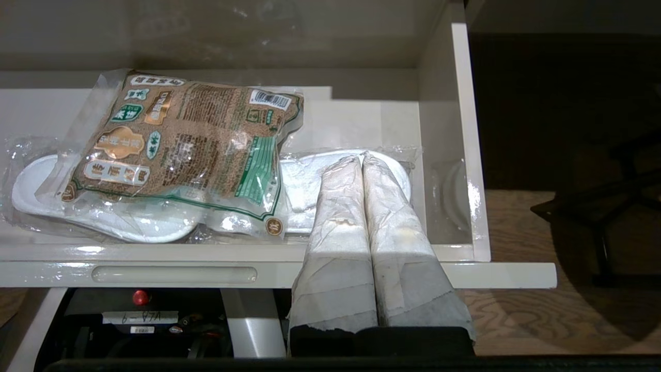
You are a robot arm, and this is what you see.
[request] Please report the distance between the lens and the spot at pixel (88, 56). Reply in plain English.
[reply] Looking through the camera, the spot at pixel (88, 56) is about 18.5in away.
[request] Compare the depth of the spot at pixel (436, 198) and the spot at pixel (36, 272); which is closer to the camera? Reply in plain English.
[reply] Of the spot at pixel (436, 198) and the spot at pixel (36, 272), the camera is closer to the spot at pixel (36, 272).
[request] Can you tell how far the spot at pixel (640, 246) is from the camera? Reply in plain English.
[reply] The z-distance from the camera to the spot at pixel (640, 246) is 33.5in.
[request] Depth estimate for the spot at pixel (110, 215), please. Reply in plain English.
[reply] The spot at pixel (110, 215) is at a depth of 15.8in.
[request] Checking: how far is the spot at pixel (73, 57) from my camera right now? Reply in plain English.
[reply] The distance between the lens and the spot at pixel (73, 57) is 18.5in.
